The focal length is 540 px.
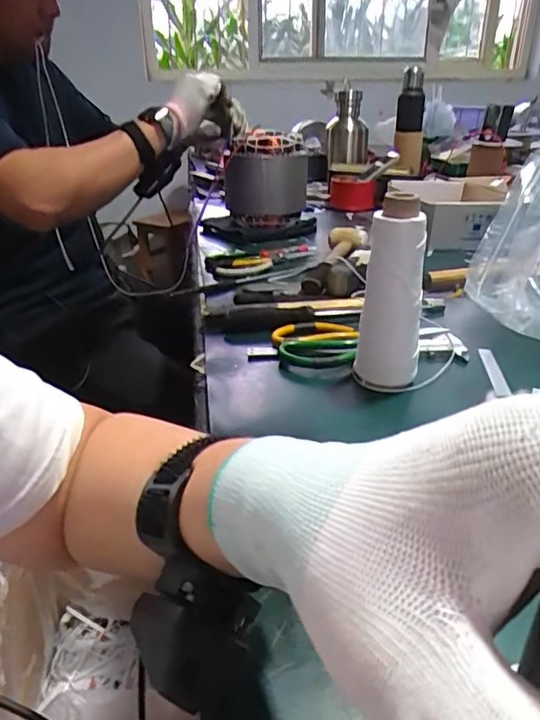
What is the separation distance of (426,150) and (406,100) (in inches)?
6.02

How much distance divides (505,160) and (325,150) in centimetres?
52.1

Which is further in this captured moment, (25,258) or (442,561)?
(25,258)

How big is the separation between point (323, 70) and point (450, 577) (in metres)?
2.214

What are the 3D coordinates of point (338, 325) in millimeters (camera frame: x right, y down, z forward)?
(77, -38, 611)

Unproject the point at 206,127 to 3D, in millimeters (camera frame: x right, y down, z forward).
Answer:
(-110, -405, 945)

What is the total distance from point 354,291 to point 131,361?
21.82 inches

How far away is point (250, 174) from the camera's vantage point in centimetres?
94.4

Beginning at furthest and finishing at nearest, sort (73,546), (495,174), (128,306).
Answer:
(495,174), (128,306), (73,546)

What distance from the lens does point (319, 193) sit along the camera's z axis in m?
1.311

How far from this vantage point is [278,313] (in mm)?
628

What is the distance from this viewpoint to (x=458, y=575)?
0.108 meters

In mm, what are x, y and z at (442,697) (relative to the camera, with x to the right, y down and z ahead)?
(31, 60, 97)

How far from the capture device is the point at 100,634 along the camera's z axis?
838 millimetres

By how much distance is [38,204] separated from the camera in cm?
72.6

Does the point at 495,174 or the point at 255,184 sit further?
the point at 495,174

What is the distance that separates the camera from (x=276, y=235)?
3.203 ft

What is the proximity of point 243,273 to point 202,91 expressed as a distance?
0.266 meters

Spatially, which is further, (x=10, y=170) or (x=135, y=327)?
(x=135, y=327)

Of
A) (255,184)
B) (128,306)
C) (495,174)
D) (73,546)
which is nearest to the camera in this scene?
(73,546)

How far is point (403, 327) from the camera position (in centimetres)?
50.3

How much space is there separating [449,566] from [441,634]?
13 millimetres

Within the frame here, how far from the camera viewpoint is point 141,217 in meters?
2.360
